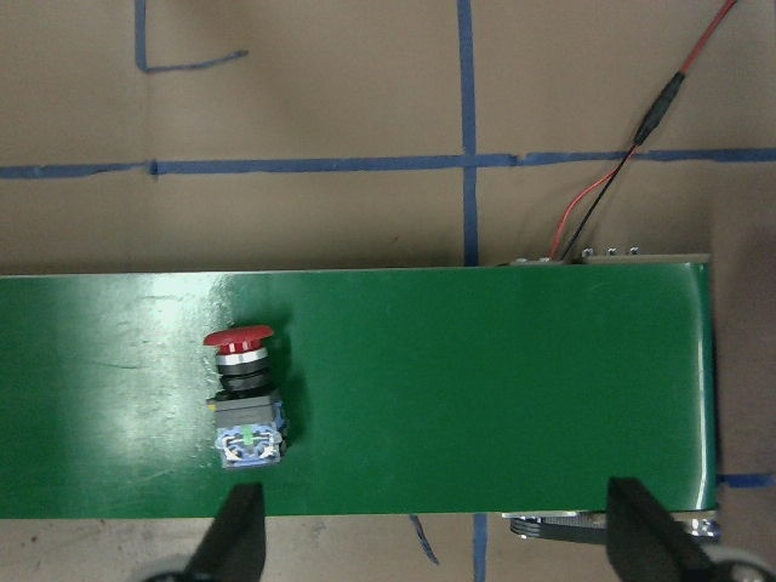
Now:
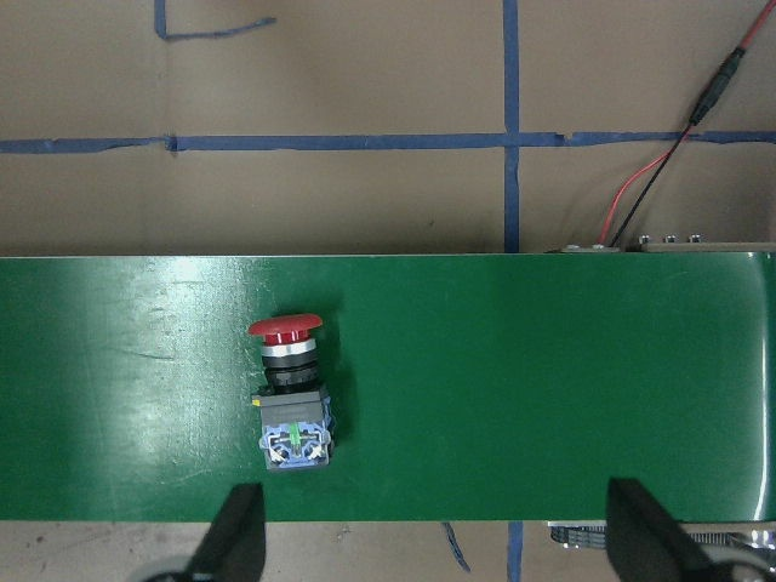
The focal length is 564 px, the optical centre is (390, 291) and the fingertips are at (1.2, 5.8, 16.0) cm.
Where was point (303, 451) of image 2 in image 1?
[256, 451]
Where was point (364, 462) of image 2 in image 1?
[314, 460]
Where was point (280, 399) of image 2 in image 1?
[234, 403]
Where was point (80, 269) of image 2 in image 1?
[51, 287]
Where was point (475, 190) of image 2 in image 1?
[436, 209]
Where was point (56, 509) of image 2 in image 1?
[33, 508]
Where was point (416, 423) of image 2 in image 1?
[365, 424]
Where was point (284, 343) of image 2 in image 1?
[236, 352]
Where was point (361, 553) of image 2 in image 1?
[336, 547]
